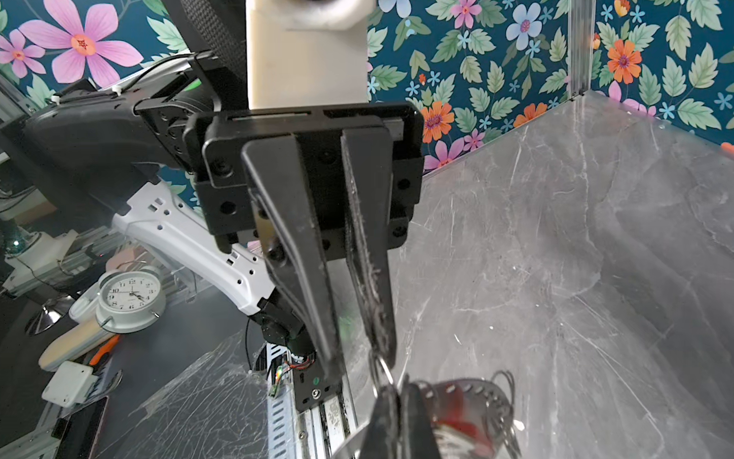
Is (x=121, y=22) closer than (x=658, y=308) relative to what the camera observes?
No

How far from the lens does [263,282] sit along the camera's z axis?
47.2 centimetres

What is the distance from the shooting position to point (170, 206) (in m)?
0.44

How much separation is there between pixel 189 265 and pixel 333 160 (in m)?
0.38

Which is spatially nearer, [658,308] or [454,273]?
[658,308]

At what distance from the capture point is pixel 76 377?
28.19 inches

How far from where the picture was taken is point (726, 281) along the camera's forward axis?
0.40 metres

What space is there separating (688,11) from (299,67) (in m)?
0.73

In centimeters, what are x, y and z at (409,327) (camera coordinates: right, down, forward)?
(7.2, 14.3, 54.5)

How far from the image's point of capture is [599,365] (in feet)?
1.33

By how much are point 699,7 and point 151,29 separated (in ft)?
2.91

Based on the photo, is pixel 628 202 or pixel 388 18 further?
pixel 388 18

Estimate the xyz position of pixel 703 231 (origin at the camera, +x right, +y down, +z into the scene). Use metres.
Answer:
(0.489, 0.003, 0.453)

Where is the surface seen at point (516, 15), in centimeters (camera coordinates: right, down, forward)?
(32.5, -43.4, 68.4)

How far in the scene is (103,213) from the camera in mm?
398

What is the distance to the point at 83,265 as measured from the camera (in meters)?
1.12

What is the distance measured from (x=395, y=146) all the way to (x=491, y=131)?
76.1 cm

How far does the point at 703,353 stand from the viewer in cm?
37.0

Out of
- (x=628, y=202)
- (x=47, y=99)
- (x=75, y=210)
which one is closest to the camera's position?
(x=75, y=210)

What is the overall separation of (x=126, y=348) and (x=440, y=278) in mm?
653

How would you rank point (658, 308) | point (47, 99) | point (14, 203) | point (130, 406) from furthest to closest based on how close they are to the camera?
1. point (14, 203)
2. point (130, 406)
3. point (47, 99)
4. point (658, 308)

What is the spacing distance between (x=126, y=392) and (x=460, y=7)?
0.93 metres

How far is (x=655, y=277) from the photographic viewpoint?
1.446 ft
